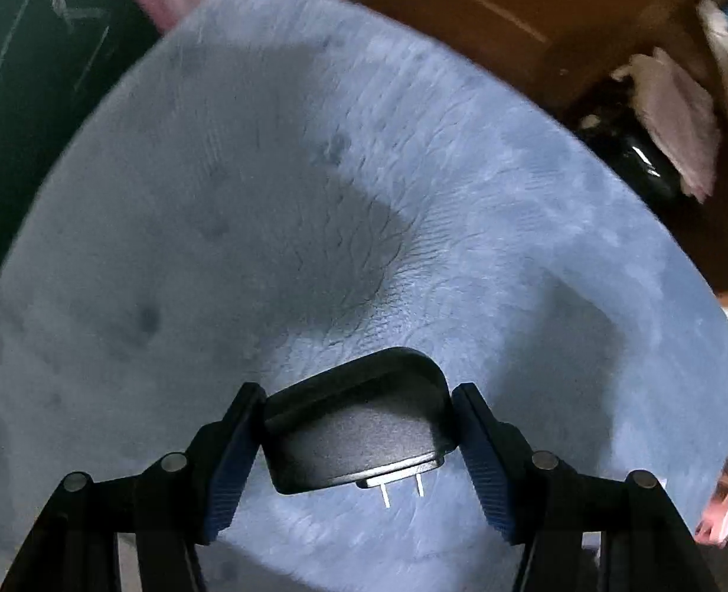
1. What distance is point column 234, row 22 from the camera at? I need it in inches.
From where the picture was taken, point column 234, row 22 is about 7.6in away.
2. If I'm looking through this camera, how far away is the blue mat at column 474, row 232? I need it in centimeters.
The distance from the camera to the blue mat at column 474, row 232 is 19.8cm.
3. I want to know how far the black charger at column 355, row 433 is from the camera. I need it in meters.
Relative to the camera, the black charger at column 355, row 433 sits at a depth of 0.095m.
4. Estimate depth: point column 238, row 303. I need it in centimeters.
The range from the camera to point column 238, row 303 is 17.7cm.
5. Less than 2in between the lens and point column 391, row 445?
No.
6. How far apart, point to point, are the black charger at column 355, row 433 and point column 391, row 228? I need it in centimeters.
The black charger at column 355, row 433 and point column 391, row 228 sit about 12.3cm from each other.
